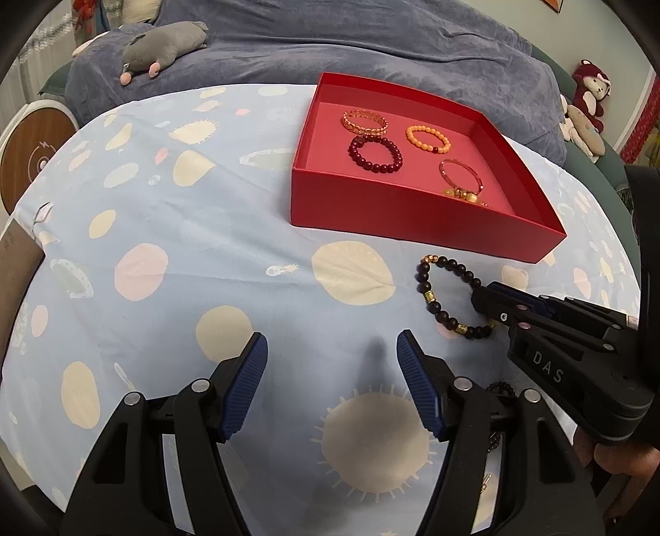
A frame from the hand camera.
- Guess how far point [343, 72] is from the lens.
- Approx. 61.0 cm.
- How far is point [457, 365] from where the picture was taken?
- Approx. 13.6 cm.
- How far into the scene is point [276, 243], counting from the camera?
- Approx. 16.2 cm.
